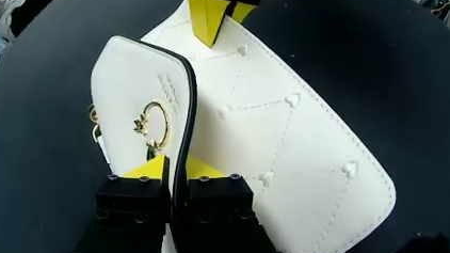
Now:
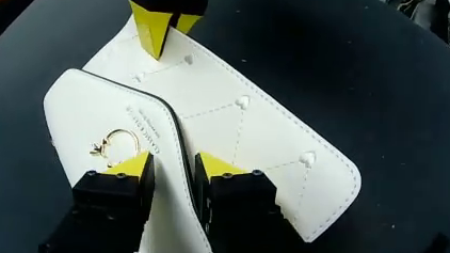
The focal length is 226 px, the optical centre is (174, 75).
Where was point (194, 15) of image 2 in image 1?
[250, 5]
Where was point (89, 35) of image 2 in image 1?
[130, 21]
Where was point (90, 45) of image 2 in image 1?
[131, 30]
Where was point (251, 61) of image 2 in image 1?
[301, 56]
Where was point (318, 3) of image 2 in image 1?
[364, 3]
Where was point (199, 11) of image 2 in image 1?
[255, 1]
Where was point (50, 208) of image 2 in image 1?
[81, 196]
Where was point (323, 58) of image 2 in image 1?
[369, 58]
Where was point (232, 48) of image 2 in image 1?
[283, 42]
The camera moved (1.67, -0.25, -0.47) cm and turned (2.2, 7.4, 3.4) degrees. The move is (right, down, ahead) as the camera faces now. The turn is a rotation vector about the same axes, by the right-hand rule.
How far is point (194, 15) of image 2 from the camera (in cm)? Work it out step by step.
Match in image 1: (250, 5)
Lens distortion: too large to triangulate
Estimated depth ≈ 16.4 cm
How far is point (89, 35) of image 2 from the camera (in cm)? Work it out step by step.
Match in image 1: (130, 21)
Lens distortion: too large to triangulate
Estimated depth ≈ 29.2 cm
